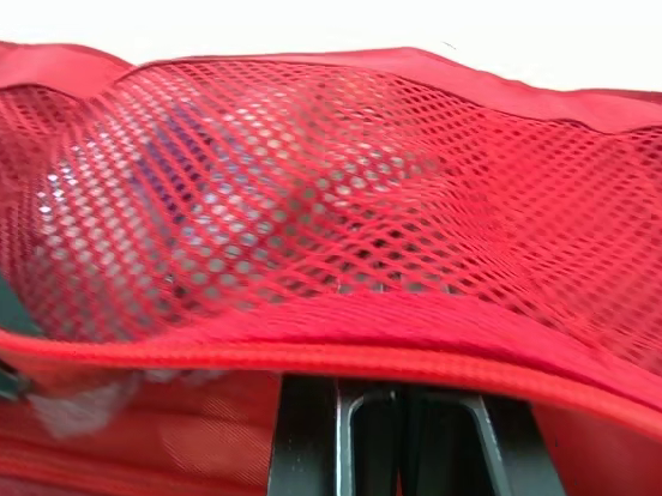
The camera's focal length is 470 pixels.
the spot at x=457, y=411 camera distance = 62 millimeters
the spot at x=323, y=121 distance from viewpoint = 109 millimeters
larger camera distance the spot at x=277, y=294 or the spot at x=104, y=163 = the spot at x=104, y=163
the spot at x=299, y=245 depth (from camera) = 83 millimeters
